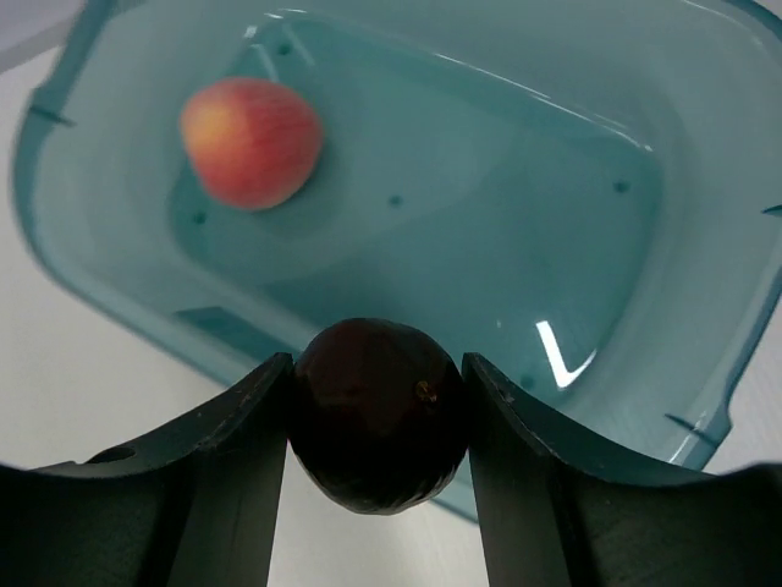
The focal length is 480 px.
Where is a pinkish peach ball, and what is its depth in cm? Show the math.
Location: (251, 141)
Edges: (222, 80), (286, 199)
Apparent size = sqrt((286 - 222)^2 + (199 - 80)^2) = 135 px
Actual size: about 6.9 cm
Distance = focal length * actual size / apparent size = 480 * 6.9 / 135 = 24.5 cm
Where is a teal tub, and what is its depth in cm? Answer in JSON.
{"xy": [683, 281], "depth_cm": 26.9}
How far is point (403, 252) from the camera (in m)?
0.29
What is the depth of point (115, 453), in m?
0.07
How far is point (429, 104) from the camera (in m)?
0.30
